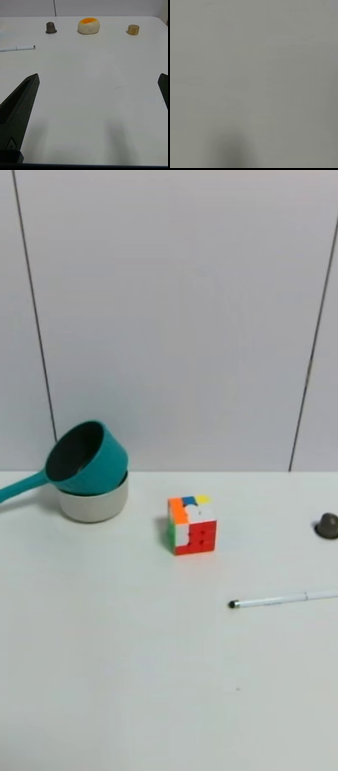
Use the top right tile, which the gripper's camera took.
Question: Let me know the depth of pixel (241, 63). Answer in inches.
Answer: Around 10.5 in.

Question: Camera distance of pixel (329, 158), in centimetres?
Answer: Around 20.8 cm.

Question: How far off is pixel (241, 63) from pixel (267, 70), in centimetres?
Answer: Around 2.3 cm.

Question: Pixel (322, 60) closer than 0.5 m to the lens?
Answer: Yes.

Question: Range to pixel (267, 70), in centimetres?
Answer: Around 26.1 cm.

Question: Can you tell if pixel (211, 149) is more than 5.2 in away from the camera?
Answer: Yes.

